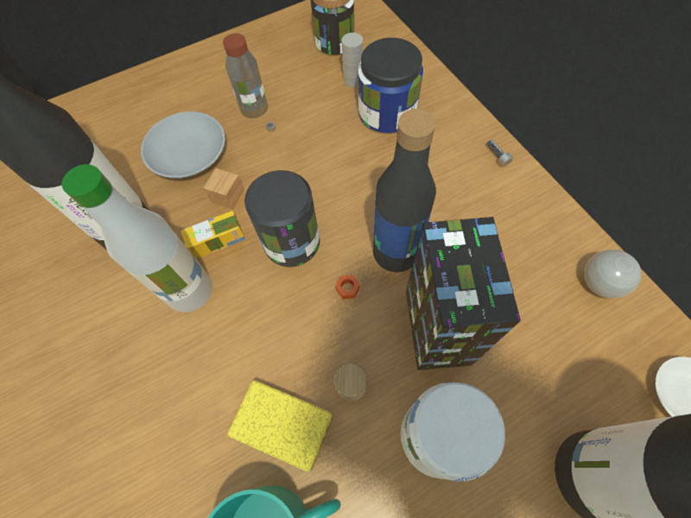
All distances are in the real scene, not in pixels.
Please determine how far apart point column 202, row 255 and point column 397, row 495 are.
363mm
What is the depth value of the can at column 283, row 217?
456mm
From where this photo was taken, how far away is the nut at column 345, row 281?
532mm
Compare the bowl at column 182, row 144 with the bottle at column 404, row 193: which one is closer to the camera?
the bottle
How far from the camera would you say point column 634, row 293 is?
522mm
Estimate depth: point column 397, row 495.
438mm
What depth would a depth sensor at the camera report for point column 219, row 510?
367mm
How much distance separates the camera from point column 572, row 476?
406mm
